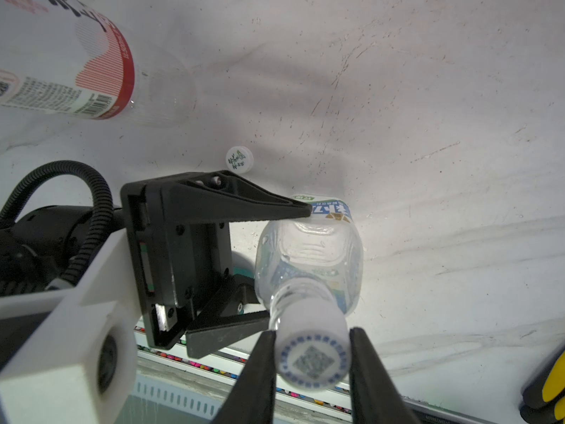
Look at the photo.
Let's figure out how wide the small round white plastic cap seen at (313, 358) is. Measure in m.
0.026
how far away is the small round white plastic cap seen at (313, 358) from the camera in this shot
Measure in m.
0.082
